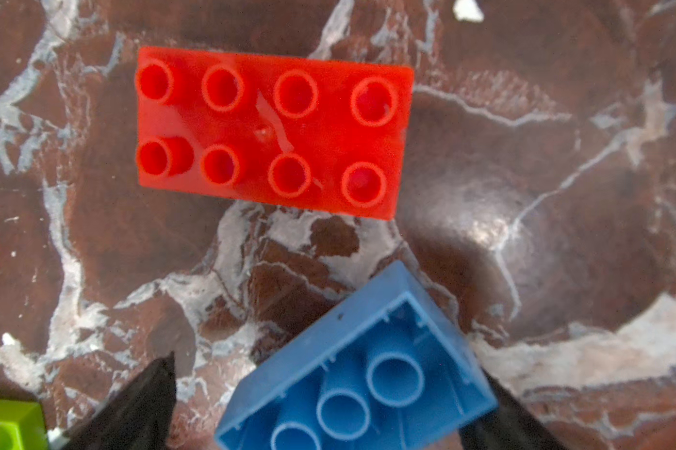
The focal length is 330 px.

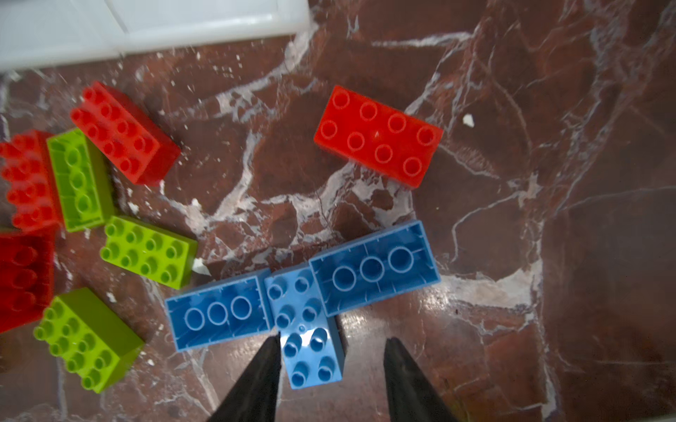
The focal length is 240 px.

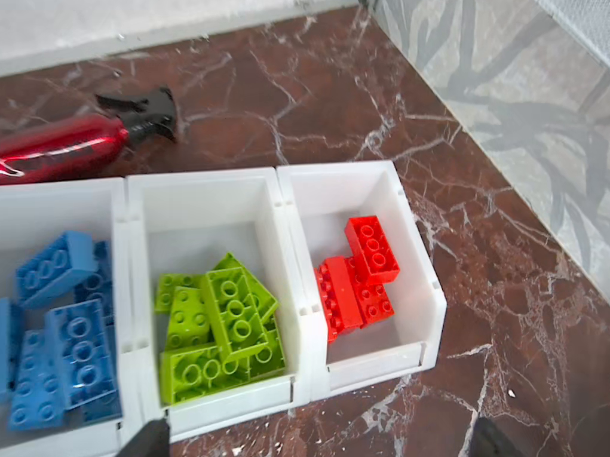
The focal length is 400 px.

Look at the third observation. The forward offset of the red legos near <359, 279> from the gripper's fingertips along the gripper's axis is 0.259m.
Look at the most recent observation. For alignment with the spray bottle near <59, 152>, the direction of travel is left.
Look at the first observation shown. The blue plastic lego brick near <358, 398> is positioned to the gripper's right.
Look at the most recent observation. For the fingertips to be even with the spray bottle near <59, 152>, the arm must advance 0.276m.
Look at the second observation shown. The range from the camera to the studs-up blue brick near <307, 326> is 0.138m.
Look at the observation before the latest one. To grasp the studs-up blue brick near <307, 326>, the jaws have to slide left.
